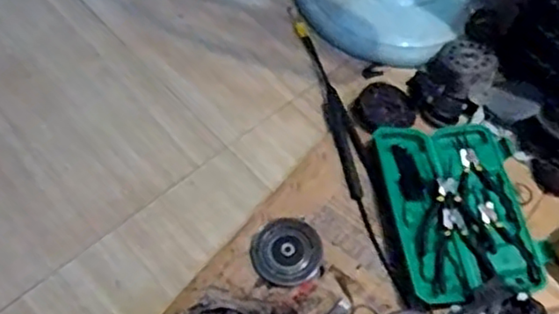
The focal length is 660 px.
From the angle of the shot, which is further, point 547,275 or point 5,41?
point 5,41

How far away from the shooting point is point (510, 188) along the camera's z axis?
1.049m

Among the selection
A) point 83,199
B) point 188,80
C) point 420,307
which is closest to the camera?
point 420,307

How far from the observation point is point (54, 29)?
3.967 ft

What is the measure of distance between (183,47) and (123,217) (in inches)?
14.11

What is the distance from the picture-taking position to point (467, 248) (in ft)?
3.205

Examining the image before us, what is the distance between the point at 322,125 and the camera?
112.1 centimetres

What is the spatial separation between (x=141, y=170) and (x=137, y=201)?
5.4 centimetres

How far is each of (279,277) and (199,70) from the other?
16.54 inches

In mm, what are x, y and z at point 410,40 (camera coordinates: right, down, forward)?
(241, -215, 1206)

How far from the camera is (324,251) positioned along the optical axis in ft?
3.220

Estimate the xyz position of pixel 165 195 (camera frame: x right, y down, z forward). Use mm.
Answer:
(-179, 61, 1037)

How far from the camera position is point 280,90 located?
115.3 centimetres

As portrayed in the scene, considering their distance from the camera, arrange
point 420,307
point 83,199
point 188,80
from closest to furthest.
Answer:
1. point 420,307
2. point 83,199
3. point 188,80

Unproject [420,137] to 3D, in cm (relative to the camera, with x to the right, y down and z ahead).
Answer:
(23.1, -3.2, 107.5)

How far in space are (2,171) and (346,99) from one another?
1.902 ft

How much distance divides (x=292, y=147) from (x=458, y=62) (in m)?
0.322

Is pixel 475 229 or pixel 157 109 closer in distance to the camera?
pixel 475 229

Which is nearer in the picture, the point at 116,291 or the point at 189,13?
the point at 116,291

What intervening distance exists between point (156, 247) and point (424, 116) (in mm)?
497

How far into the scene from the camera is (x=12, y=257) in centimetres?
98.6

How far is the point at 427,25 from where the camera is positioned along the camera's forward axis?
1223 mm

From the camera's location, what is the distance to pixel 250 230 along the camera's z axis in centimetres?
99.1
